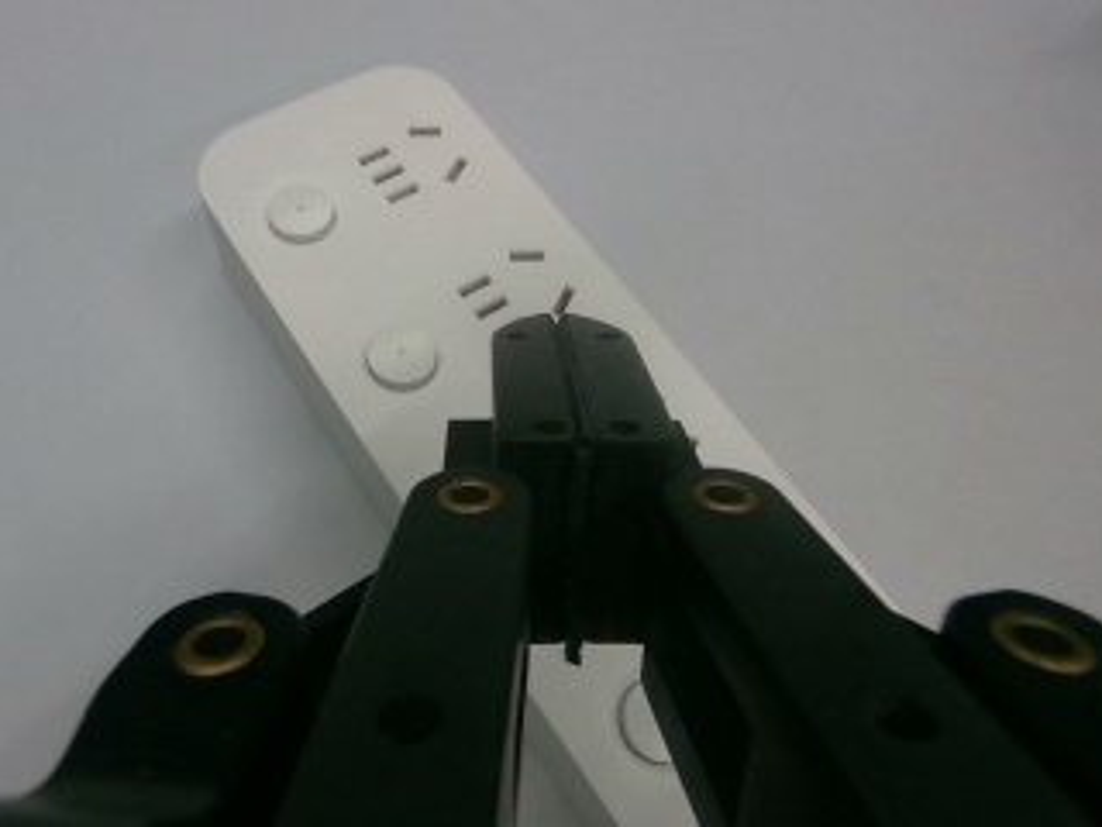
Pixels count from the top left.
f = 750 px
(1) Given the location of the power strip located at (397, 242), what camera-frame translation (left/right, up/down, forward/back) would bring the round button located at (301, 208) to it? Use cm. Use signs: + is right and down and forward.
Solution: [2.2, 0.8, 0.1]
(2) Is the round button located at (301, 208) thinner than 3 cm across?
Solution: Yes
